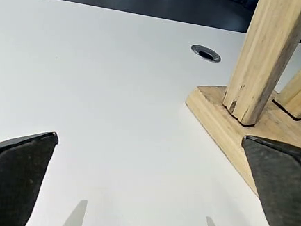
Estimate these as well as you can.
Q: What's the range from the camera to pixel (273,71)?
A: 184 mm.
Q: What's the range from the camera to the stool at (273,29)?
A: 178 mm.
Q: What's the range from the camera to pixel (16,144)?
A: 73 mm.
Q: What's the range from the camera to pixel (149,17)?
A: 432 mm.
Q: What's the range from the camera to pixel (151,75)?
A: 276 mm.
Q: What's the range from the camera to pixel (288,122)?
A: 253 mm.
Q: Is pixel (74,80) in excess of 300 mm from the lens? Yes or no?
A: No.
